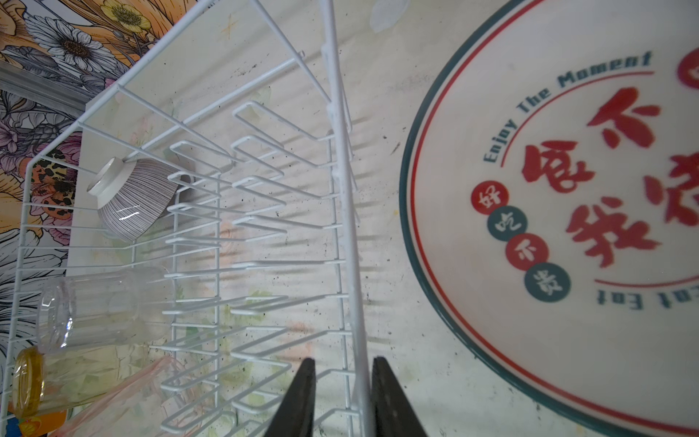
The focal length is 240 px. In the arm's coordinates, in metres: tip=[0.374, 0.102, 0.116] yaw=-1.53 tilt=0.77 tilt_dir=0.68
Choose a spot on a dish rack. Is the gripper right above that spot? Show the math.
Dish rack: at (224, 316)
Going straight down, the gripper lands at: (408, 318)
Offset right in the picture ≈ -0.210 m
Offset up in the picture ≈ -0.015 m
Picture right, in the arm's axes = (cos(yaw), sin(yaw)) = (cos(-1.53), sin(-1.53)) = (0.041, -0.999)
Picture up, in the arm's axes = (-sin(yaw), cos(yaw)) = (0.999, 0.041)
Move = offset right × picture right + offset up × picture up = -0.210 × (0.041, -0.999) + (-0.015) × (0.999, 0.041) = (-0.024, 0.209) m
Goal = tip + move = (0.374, 0.102) + (-0.024, 0.209) = (0.350, 0.311) m
Distance to move = √((-0.024)² + 0.209²) = 0.210 m
Lined up (within 0.02 m)? 0.210 ≥ 0.02, so no
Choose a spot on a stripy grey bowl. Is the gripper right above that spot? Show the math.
Stripy grey bowl: at (132, 188)
Going straight down, the gripper lands at: (408, 318)
Offset right in the picture ≈ -0.293 m
Offset up in the picture ≈ 0.121 m
Picture right, in the arm's axes = (cos(yaw), sin(yaw)) = (cos(-1.53), sin(-1.53)) = (0.041, -0.999)
Picture up, in the arm's axes = (-sin(yaw), cos(yaw)) = (0.999, 0.041)
Move = offset right × picture right + offset up × picture up = -0.293 × (0.041, -0.999) + 0.121 × (0.999, 0.041) = (0.109, 0.298) m
Goal = tip + move = (0.374, 0.102) + (0.109, 0.298) = (0.483, 0.400) m
Distance to move = √(0.109² + 0.298²) = 0.317 m
Lined up (within 0.02 m)? 0.317 ≥ 0.02, so no
